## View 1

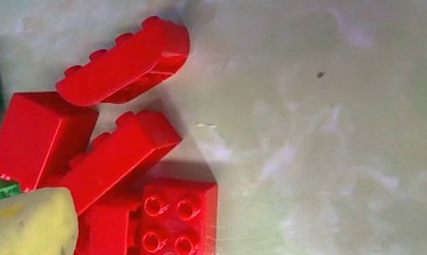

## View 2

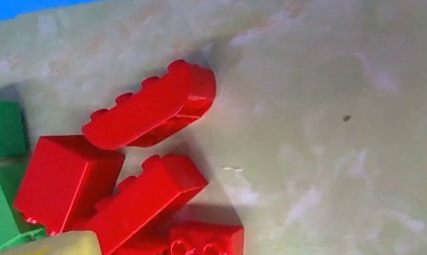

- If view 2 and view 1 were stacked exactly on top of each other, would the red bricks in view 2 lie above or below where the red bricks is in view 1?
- below
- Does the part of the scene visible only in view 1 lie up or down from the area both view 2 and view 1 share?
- down
